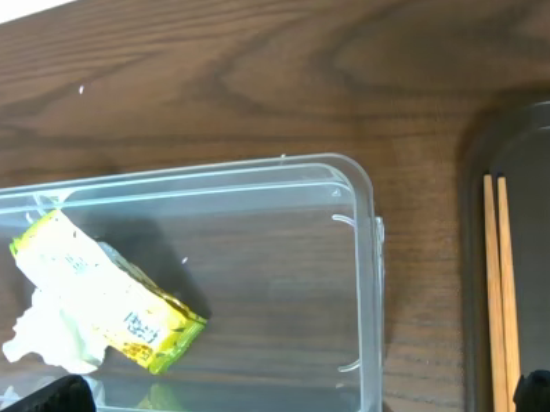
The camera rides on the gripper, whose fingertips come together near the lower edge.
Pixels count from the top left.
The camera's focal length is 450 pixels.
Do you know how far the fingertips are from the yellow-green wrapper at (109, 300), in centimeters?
23.7 cm.
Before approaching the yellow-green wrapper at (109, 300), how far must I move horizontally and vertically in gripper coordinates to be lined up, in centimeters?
Left: 12.8 cm, down: 9.4 cm.
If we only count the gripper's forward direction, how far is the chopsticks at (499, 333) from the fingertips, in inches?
5.3 in.
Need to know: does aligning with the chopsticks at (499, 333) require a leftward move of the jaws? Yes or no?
No.
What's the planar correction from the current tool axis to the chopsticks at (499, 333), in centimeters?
Right: 11.1 cm, down: 8.9 cm.
